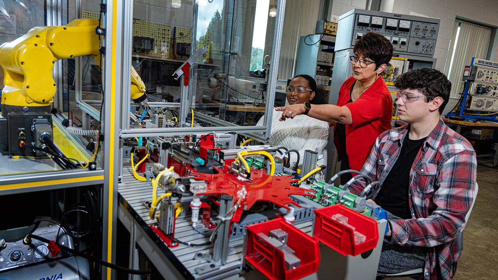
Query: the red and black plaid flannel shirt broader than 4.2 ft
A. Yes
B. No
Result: B
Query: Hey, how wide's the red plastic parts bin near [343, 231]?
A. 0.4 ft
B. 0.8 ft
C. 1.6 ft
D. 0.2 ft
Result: A
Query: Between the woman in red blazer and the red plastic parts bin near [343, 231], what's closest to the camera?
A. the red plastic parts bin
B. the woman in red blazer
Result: A
